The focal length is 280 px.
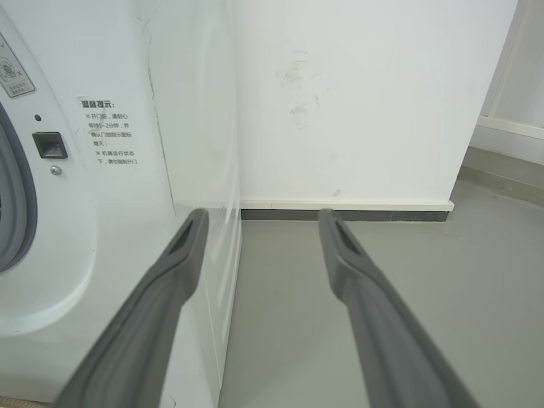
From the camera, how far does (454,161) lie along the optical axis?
86.3cm

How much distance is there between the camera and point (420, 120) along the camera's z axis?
2.630ft

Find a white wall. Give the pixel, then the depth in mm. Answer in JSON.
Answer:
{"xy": [351, 84], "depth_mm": 756}

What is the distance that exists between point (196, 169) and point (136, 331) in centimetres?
25.9

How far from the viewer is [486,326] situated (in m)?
0.627

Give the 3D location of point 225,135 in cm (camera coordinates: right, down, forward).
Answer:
(-8.6, -12.9, 51.9)

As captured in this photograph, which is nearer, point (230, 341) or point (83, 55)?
point (83, 55)

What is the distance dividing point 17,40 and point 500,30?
96.5 centimetres

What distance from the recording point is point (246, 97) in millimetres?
776

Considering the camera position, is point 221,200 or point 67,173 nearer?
point 67,173

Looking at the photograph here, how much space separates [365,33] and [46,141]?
0.735 m

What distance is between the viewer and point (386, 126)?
81.1 centimetres

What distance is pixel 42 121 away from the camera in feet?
0.683

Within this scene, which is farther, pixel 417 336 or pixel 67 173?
pixel 67 173

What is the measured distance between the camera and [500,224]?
3.139 feet

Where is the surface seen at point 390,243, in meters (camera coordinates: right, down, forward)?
(0.361, 0.120, 0.874)

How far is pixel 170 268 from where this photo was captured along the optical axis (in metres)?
0.081

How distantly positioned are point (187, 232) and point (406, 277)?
781 millimetres
